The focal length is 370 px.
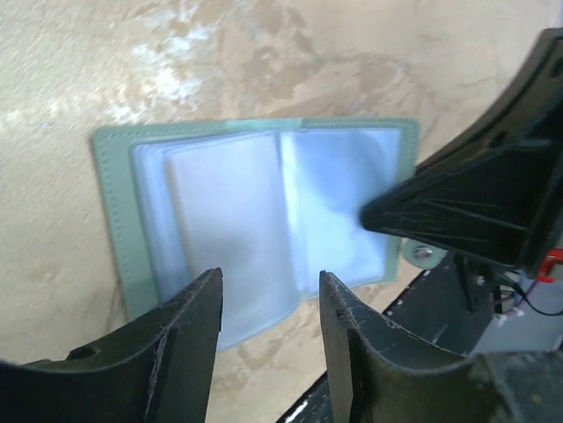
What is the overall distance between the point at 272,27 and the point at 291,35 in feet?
0.04

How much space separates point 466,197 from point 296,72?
111mm

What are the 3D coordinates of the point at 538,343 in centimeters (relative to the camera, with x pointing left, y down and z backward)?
(-36.7, 18.8, -51.2)

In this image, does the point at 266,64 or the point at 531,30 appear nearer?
the point at 266,64

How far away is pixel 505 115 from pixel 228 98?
0.13 meters

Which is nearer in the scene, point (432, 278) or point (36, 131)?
point (36, 131)

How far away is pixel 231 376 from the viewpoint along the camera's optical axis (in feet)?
0.64

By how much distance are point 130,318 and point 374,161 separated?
142mm

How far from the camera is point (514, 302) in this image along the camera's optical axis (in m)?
0.42

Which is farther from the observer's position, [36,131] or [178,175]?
[178,175]

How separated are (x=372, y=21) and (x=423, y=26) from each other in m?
0.06

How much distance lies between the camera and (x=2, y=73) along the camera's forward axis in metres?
0.12

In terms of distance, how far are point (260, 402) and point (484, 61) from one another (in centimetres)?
35.6

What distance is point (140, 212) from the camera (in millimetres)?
157

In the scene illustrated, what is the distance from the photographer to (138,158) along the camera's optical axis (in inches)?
5.97

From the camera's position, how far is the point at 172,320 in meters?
0.09

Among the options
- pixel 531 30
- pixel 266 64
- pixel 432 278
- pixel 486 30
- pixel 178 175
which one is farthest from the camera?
pixel 531 30

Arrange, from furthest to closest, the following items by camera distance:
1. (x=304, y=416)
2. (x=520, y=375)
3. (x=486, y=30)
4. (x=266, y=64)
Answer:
(x=486, y=30)
(x=304, y=416)
(x=266, y=64)
(x=520, y=375)

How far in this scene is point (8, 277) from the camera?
0.13 metres

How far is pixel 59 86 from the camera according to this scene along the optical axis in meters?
0.14

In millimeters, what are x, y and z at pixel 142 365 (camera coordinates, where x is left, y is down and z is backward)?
(24, 27, -64)

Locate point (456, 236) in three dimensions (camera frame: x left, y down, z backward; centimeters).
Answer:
(-9.2, 1.3, -19.2)

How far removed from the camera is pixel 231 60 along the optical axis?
7.04 inches
